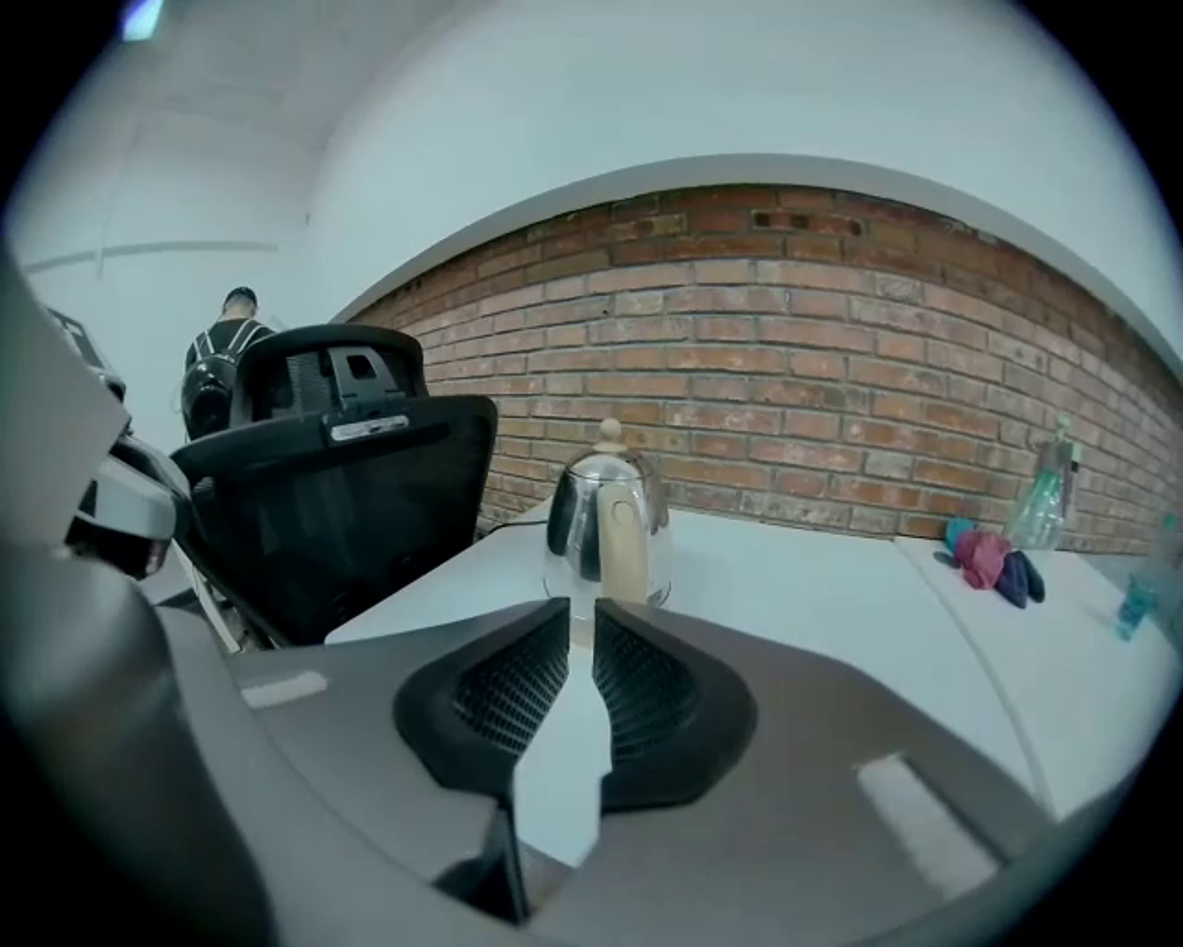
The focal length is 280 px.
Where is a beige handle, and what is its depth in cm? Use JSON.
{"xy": [621, 531], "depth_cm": 20.1}
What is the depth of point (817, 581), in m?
0.352
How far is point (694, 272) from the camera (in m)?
0.498
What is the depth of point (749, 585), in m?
0.369
